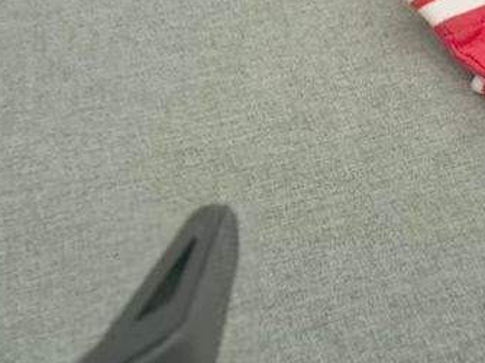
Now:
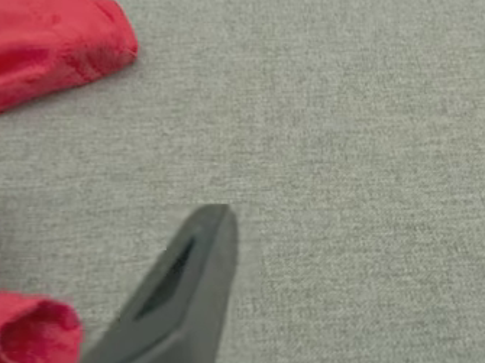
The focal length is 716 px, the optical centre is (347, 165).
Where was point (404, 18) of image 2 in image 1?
out of view
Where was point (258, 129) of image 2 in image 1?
[29, 89]
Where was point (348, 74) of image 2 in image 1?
[120, 25]
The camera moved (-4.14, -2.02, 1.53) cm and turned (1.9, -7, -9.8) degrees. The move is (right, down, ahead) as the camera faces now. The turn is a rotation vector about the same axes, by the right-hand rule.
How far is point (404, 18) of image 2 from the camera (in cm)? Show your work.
Match in image 1: out of view, so can't triangulate
Depth by eye ≈ 28.0 cm
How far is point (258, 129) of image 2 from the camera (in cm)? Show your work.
Match in image 1: (29, 89)
Lens distortion: small
With the camera's turn undone = (29, 89) rotated by (-1.9, 7, 9.8) degrees = (144, 72)
Parallax in x = 144 - 258 = -114 px
Pixels from centre = 144 - 347 = -203 px
Depth = (focal length · move right - pixels from centre · move ahead) / parallax = (716 · (-4.14) - (-203) · 1.53) / (-114) = (-2964.24 - (-310.59)) / (-114) = -2653.65 / (-114) = 23.3 cm
